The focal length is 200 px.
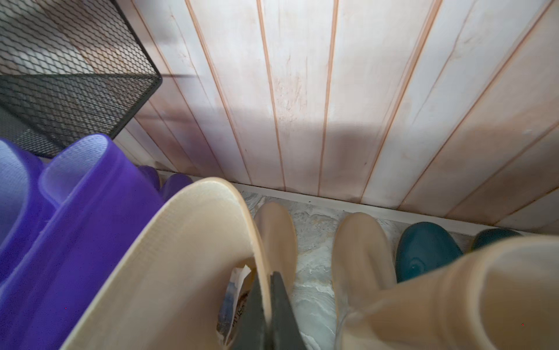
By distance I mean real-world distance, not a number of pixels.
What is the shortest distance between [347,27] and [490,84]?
144 millimetres

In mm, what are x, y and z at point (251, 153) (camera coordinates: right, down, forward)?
(-34, -36, 391)

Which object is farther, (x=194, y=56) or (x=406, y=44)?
(x=194, y=56)

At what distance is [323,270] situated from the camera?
0.31m

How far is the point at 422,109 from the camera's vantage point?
223mm

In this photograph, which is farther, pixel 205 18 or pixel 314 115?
pixel 314 115

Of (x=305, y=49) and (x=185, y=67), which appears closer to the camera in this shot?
(x=305, y=49)

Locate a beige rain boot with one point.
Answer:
(181, 257)

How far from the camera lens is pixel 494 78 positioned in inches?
7.10

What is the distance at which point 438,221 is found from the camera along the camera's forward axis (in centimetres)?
32.0

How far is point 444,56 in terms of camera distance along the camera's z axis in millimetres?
180

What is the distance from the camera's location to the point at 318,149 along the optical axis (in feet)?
1.07

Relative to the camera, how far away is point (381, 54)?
0.643ft

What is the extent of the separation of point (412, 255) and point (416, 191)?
0.10m

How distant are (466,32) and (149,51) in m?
0.36

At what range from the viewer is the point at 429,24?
0.17m

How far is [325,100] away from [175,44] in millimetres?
209

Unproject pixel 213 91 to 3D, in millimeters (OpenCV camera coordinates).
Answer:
(-84, -116, 300)
